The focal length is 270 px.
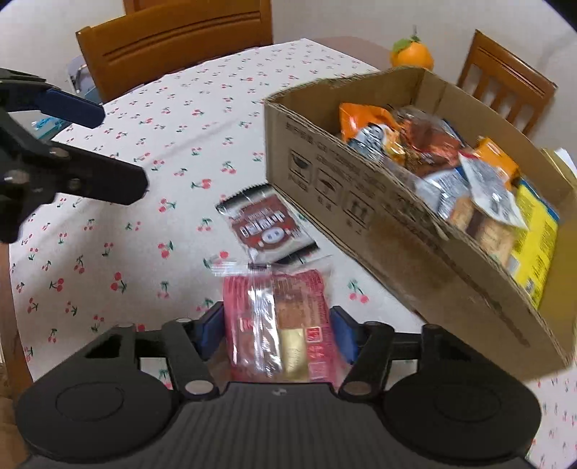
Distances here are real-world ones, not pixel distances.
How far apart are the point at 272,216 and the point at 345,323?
10.9 cm

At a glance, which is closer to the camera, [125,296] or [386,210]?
[386,210]

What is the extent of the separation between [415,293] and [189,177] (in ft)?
0.66

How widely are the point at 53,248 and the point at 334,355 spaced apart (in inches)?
9.67

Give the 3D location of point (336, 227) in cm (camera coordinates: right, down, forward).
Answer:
(3.8, -1.4, 17.8)

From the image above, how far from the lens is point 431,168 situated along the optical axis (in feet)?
0.65

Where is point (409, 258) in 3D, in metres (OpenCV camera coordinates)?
(0.072, 0.006, 0.138)

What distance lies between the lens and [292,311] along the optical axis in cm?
13.0

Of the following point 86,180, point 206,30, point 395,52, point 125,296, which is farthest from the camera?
point 206,30

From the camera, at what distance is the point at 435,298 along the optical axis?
13.7 cm

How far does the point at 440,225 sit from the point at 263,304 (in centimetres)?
9.4

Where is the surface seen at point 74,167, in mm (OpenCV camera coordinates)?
(-73, -28, 71)

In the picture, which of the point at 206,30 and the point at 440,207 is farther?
the point at 206,30

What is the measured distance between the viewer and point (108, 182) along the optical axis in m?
0.09

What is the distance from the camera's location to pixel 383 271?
0.17 metres

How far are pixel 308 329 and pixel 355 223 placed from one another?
0.07m

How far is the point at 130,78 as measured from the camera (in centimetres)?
35.1

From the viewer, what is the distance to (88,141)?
0.26 metres

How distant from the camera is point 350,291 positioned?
17.3 cm

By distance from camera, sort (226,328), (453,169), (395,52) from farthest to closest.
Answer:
(395,52) → (453,169) → (226,328)

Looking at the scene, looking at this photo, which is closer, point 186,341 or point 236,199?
point 186,341

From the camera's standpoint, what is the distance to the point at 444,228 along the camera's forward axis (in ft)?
0.35

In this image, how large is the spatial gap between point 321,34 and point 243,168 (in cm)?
150.2
